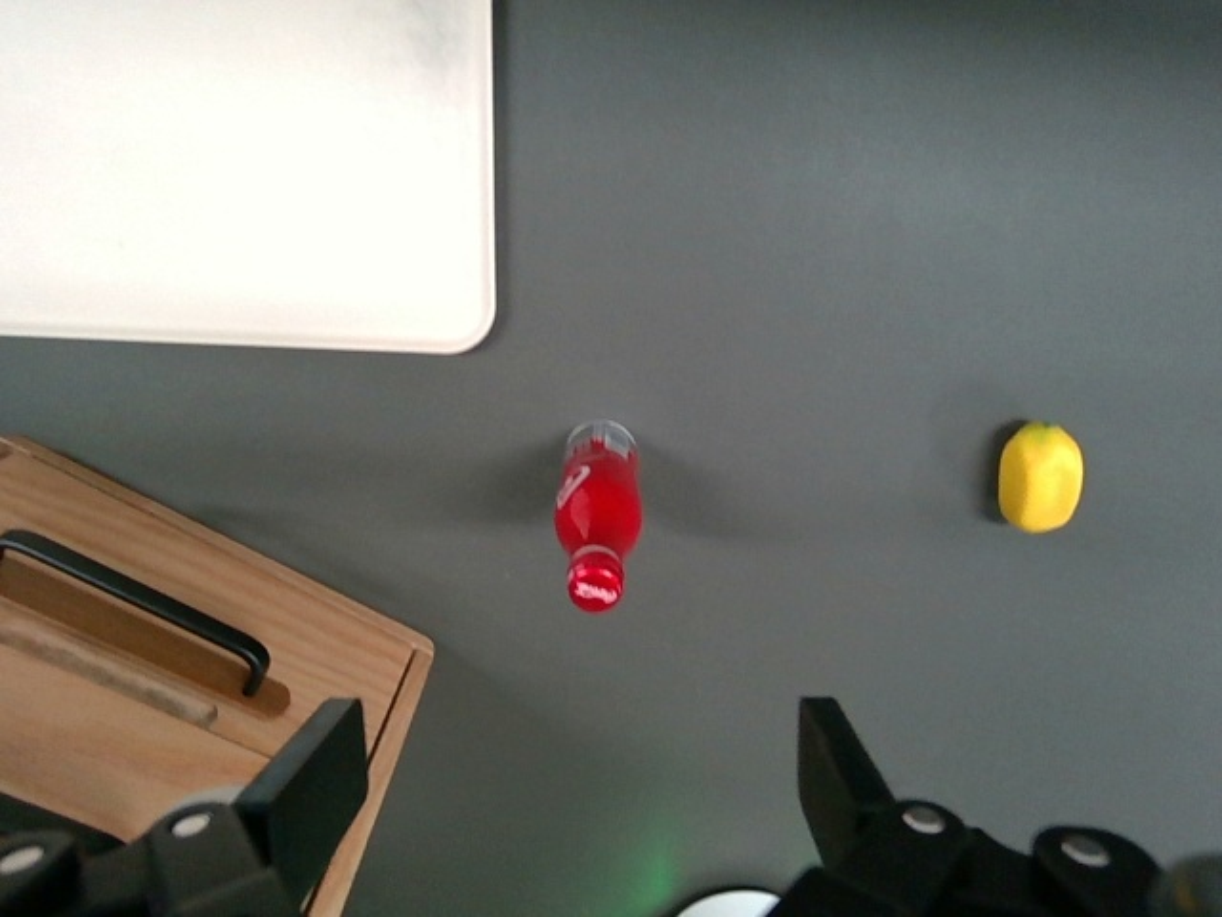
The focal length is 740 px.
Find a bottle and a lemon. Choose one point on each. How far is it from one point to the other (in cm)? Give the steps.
Bottle: at (600, 497), depth ≈ 41.9 cm
Lemon: at (1041, 469), depth ≈ 50.0 cm
Gap across the image ≈ 30.0 cm
Depth gap = 50.0 − 41.9 = 8.1 cm
Total distance = √(gap across the image² + depth gap²) = √(30.0² + 8.1²) = 31.1 cm
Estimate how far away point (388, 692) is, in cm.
51.3
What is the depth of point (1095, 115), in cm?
45.9
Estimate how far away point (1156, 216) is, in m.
0.483
